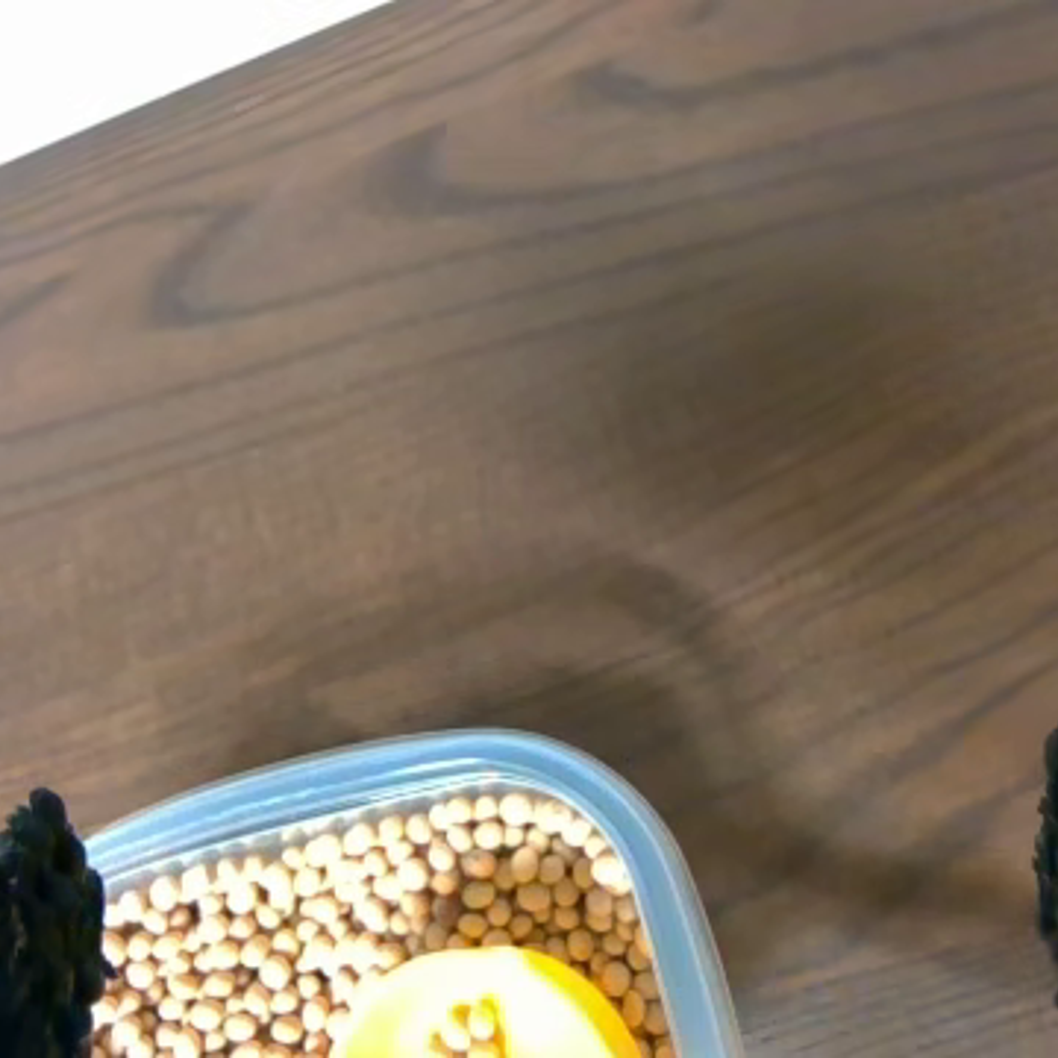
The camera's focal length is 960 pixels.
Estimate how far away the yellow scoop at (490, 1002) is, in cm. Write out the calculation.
True span ≈ 4.9 cm
Edge pixels: (360, 1002), (606, 1002)
Span in the image = 606 - 360 = 246 px
Depth = focal length · true span / span in the image = 960 · 4.9 / 246 = 19.1 cm
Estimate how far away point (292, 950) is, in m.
0.220
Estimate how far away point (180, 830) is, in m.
0.204
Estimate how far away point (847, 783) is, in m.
0.244
